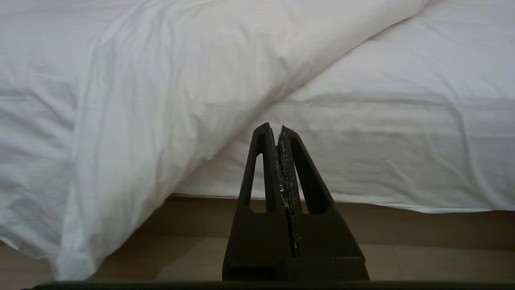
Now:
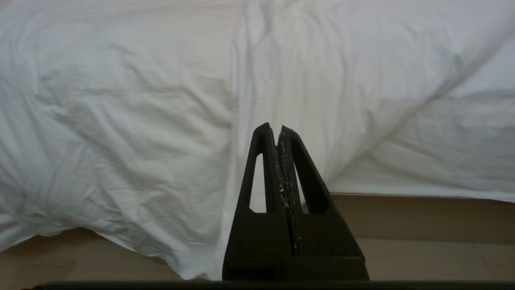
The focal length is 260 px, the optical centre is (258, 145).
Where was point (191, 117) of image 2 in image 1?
[41, 120]
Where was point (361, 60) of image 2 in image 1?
[189, 64]
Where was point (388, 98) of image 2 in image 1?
[214, 102]
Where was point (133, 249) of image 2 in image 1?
[19, 249]
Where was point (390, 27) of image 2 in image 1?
[226, 30]
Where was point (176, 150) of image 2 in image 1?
[30, 154]
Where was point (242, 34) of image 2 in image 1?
[97, 37]
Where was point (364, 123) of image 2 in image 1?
[193, 127]
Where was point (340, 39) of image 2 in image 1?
[172, 42]
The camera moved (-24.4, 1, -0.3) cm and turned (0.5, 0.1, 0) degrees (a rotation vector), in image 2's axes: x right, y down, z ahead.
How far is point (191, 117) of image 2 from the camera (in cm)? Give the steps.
In image 1: (41, 120)
Lens distortion: small
Corrected for the turn = (41, 120) rotated by (-0.5, -0.1, 0) degrees = (40, 122)
Parallax in x = 40 - 191 = -151 px
Pixels from centre = 40 - 258 = -218 px
Depth = (focal length * move right - pixels from centre * move ahead) / parallax = (260 * (-24.4) - (-218) * (-0.3)) / (-151) = (-6344 - 65.4) / (-151) = -6409.4 / (-151) = 42.4 cm
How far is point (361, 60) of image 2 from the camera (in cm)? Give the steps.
In image 1: (189, 64)
Lens distortion: small
Corrected for the turn = (189, 64) rotated by (-0.5, -0.1, 0) degrees = (189, 66)
Parallax in x = 189 - 361 = -172 px
Pixels from centre = 189 - 258 = -69 px
Depth = (focal length * move right - pixels from centre * move ahead) / parallax = (260 * (-24.4) - (-69) * (-0.3)) / (-172) = (-6344 - 20.7) / (-172) = -6364.7 / (-172) = 37.0 cm
